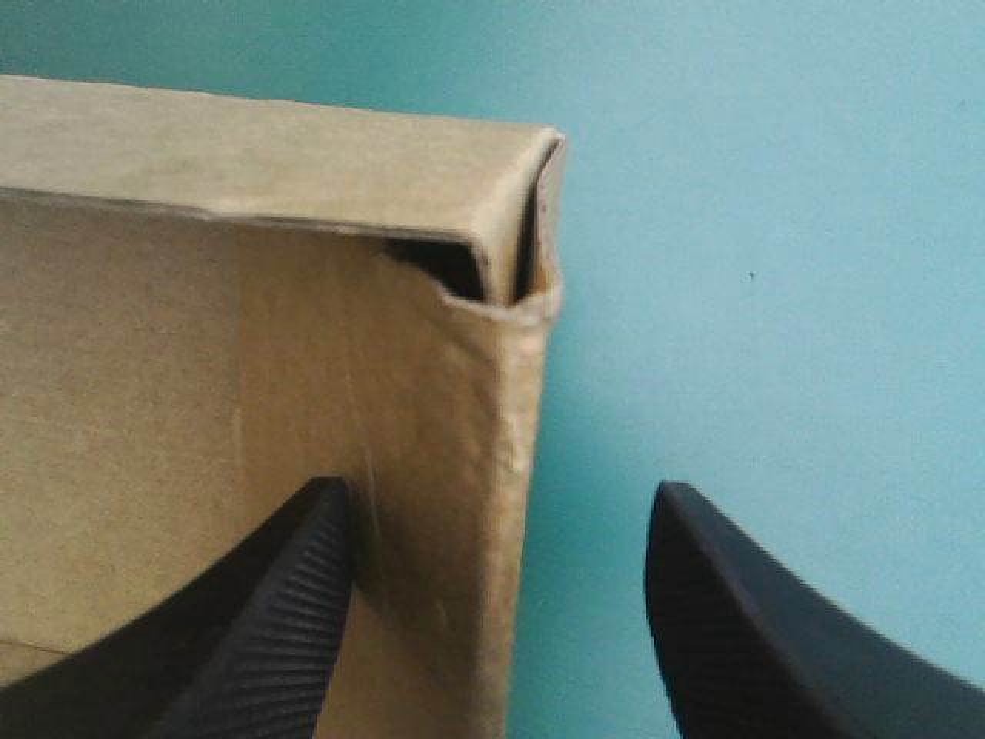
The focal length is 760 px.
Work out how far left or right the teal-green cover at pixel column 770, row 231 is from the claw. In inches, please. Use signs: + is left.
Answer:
-3.5
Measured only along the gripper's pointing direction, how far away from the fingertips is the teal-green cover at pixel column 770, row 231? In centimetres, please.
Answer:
14.2
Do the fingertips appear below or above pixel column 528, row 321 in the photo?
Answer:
below
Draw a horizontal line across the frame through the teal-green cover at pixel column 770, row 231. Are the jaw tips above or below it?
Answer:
below
